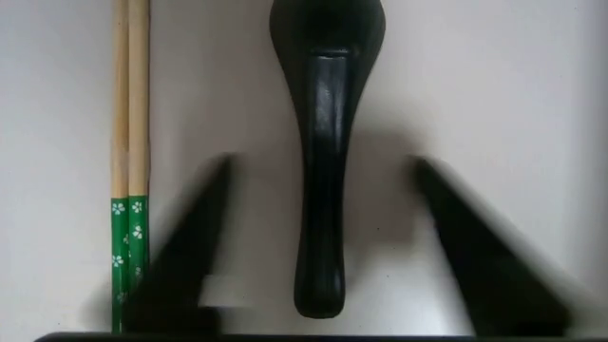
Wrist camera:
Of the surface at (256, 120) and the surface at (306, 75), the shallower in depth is the surface at (306, 75).
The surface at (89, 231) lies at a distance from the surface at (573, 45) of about 22.4 centimetres.
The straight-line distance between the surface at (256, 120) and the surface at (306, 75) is 3.2 centimetres.
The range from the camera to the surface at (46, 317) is 13.2 centimetres.
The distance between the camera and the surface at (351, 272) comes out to 13.3 centimetres.
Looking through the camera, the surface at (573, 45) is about 13.2 centimetres away.
